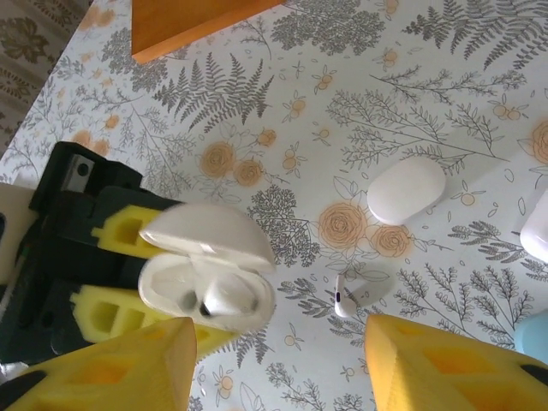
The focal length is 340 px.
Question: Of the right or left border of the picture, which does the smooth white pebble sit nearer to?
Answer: right

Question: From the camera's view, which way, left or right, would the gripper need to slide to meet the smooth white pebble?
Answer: right

